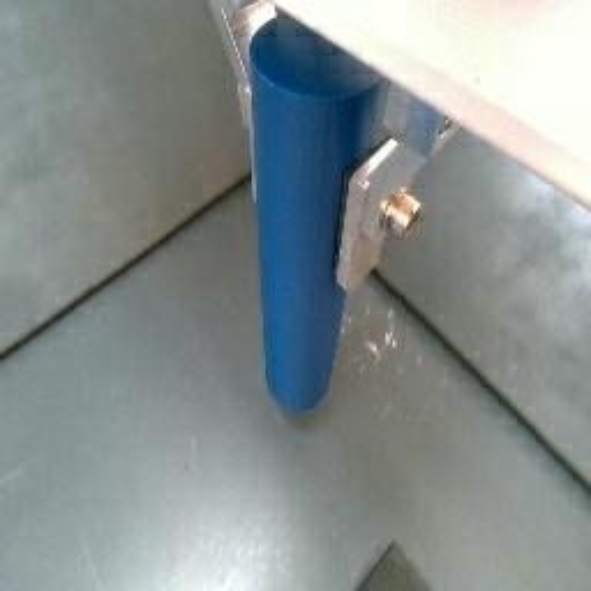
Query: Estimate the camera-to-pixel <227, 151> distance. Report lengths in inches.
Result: 13.3 inches.
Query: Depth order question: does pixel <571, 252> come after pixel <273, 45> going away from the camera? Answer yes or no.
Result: Yes.
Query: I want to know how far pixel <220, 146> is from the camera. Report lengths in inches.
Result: 13.2 inches.
